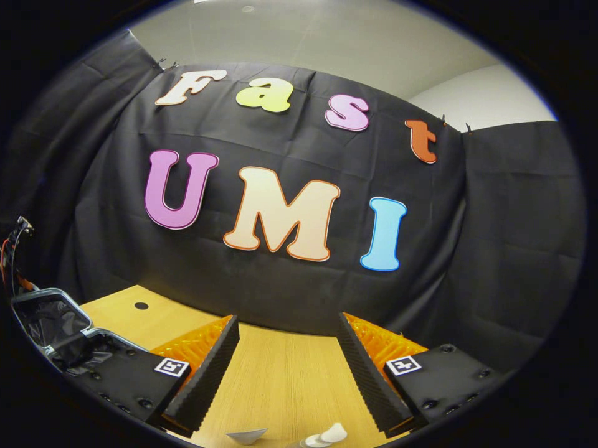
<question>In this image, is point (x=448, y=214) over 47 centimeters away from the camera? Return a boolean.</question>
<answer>True</answer>
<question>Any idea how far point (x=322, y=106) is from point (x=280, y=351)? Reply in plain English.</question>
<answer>Point (x=322, y=106) and point (x=280, y=351) are 104.8 centimeters apart.</answer>
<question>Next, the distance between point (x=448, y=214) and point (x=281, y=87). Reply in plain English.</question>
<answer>Straight-line distance, point (x=448, y=214) to point (x=281, y=87): 99.2 centimeters.</answer>
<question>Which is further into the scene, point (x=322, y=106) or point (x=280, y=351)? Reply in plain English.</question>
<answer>Of the two, point (x=322, y=106) and point (x=280, y=351), the farther is point (x=322, y=106).</answer>
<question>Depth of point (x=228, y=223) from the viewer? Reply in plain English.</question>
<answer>The estimated depth of point (x=228, y=223) from the camera is 59.7 centimeters.</answer>
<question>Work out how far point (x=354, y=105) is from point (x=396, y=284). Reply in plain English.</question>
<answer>Point (x=354, y=105) and point (x=396, y=284) are 87.9 centimeters apart.</answer>
